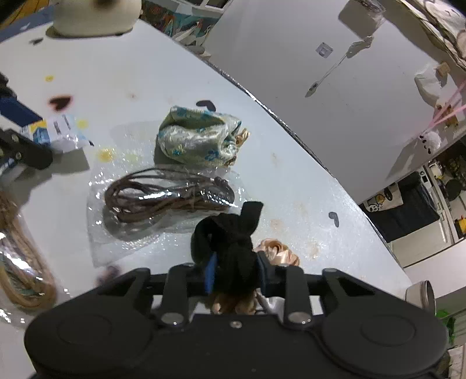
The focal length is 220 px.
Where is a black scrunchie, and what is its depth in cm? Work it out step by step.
Position in the image: (224, 234)
Edge pixels: (221, 292), (228, 213)
Apparent span = √((228 − 221)² + (292 − 213)²) = 79 px
Actual span ≈ 5.6 cm
Depth = focal length × actual span ÷ apparent span = 220 × 5.6 ÷ 79 = 15.6 cm
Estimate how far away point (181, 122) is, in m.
0.20
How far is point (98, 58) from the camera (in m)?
0.22
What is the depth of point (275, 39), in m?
0.74
